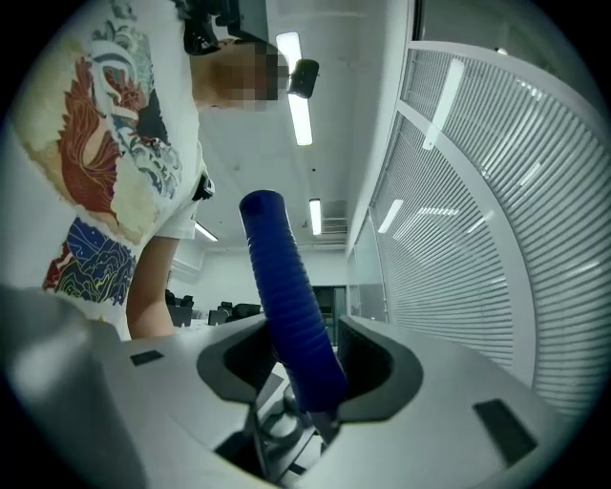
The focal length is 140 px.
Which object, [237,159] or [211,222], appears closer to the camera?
[237,159]

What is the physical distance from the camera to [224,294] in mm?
4503

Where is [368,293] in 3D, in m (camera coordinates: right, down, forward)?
(0.894, 0.720, 2.047)

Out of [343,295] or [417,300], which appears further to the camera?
[343,295]

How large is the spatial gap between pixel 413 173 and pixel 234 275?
215.60 inches

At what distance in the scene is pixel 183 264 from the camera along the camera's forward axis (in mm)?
4238

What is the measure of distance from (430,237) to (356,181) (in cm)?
187.3

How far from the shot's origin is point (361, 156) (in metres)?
1.80

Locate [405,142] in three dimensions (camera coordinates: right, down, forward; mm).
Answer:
(674, -728, 771)

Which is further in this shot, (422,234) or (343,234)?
(343,234)

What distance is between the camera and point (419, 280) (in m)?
0.83

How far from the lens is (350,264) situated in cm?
353.6

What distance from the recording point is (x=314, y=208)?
266.7 centimetres

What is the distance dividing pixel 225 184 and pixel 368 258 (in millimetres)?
3316

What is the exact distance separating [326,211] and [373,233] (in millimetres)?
2310

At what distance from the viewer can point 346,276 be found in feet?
14.73

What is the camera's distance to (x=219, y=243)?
498.8 cm

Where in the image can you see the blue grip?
[286,296]
